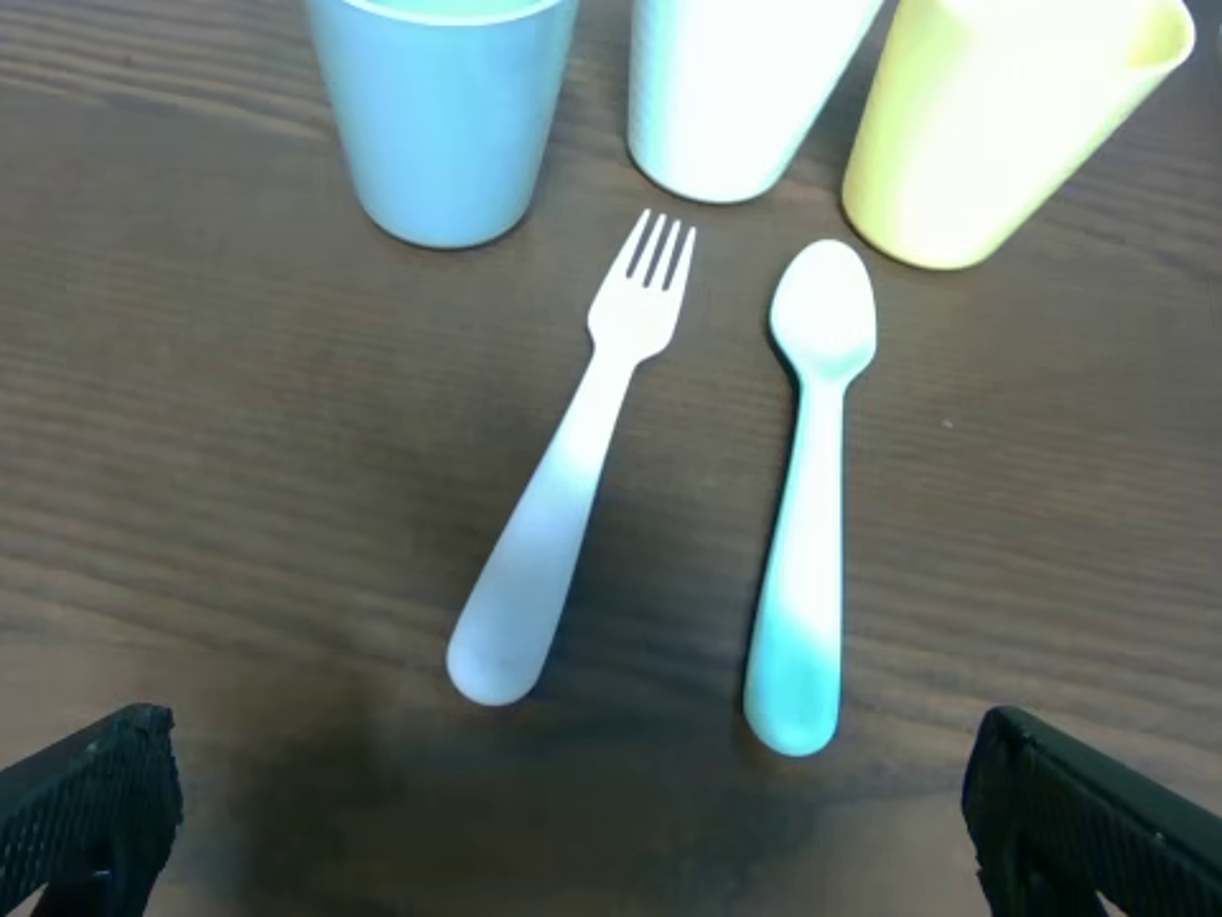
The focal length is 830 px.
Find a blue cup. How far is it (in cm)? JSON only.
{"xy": [444, 67], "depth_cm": 19.7}
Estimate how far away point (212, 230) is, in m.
0.256
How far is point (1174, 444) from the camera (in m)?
0.253
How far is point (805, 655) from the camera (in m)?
0.197
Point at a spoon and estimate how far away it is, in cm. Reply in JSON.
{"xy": [823, 314], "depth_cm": 25.3}
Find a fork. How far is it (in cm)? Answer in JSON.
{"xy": [500, 640], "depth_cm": 19.4}
